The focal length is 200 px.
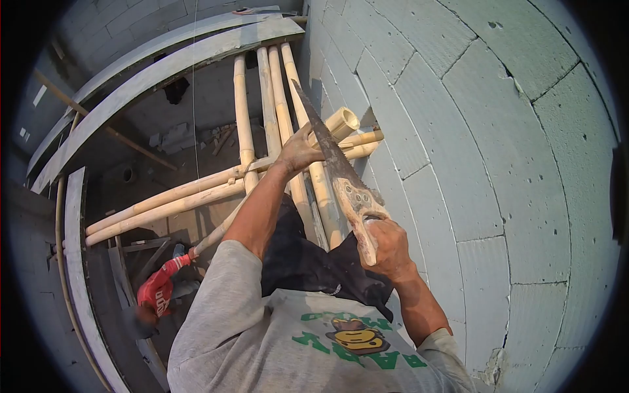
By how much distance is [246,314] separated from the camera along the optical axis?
20.7 cm

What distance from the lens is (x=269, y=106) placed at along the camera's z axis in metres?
0.86

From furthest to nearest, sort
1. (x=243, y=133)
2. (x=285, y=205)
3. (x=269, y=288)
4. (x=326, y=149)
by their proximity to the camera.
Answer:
(x=243, y=133) > (x=285, y=205) > (x=269, y=288) > (x=326, y=149)

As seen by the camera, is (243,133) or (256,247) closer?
(256,247)

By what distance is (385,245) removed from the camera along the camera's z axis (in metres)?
0.30

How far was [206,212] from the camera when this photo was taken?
2.37m

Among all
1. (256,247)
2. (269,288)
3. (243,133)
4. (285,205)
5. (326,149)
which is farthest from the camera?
(243,133)

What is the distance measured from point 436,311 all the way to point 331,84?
49.79 inches

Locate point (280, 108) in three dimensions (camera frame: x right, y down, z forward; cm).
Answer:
(-17.3, -41.5, 88.5)

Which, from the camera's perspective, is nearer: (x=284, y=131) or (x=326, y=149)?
(x=326, y=149)

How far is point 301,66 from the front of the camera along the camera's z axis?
5.126 feet

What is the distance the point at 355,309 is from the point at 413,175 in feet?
1.66

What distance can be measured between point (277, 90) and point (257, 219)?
797 millimetres

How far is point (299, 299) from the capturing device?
41.2cm

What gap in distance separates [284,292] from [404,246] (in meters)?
0.28

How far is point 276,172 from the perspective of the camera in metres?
0.40

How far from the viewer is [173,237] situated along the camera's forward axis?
78.87 inches

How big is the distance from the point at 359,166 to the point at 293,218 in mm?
647

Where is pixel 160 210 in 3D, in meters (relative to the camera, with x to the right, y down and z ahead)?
(-0.712, 0.067, 0.717)

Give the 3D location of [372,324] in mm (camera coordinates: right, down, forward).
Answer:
(117, 272, 354)

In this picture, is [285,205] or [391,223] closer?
[391,223]

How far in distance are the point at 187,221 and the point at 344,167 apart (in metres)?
2.50

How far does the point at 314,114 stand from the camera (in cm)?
38.6
